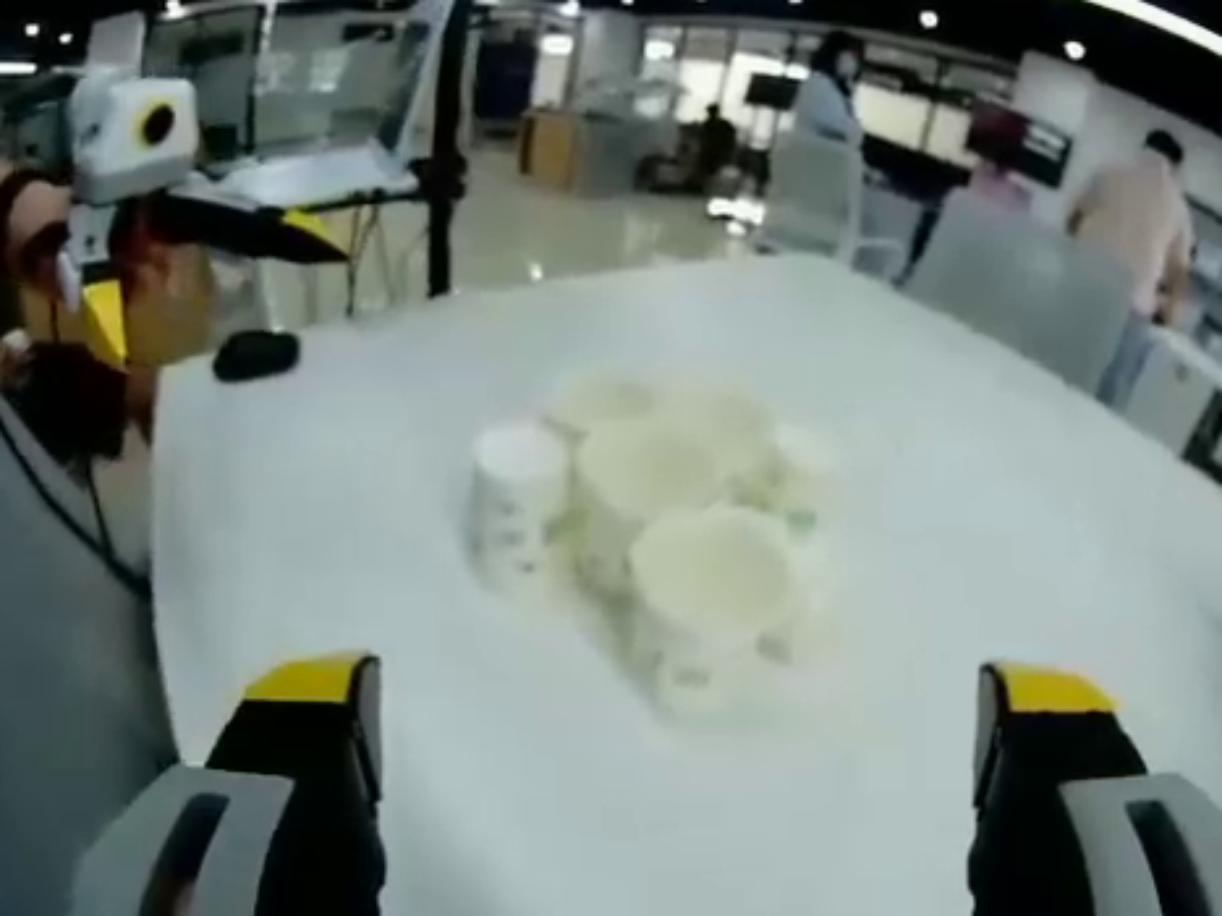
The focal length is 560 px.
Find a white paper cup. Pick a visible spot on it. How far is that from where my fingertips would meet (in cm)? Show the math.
Where the fingertips would meet: at (717, 648), depth ≈ 12.8 cm
White paper cup: at (639, 472), depth ≈ 28.8 cm
Ahead = object depth - fingertip depth = 28.8 - 12.8 = 16.0 cm
Right of the fingertips ≈ -2.8 cm
Down from the fingertips ≈ -2.9 cm
Straight-line distance = √(ahead² + right² + down²) = √(16.0² + (-2.8)² + (-2.9)²) = 16.5 cm
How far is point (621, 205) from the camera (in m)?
4.750
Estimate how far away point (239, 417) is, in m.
0.374
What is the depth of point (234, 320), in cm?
143.6
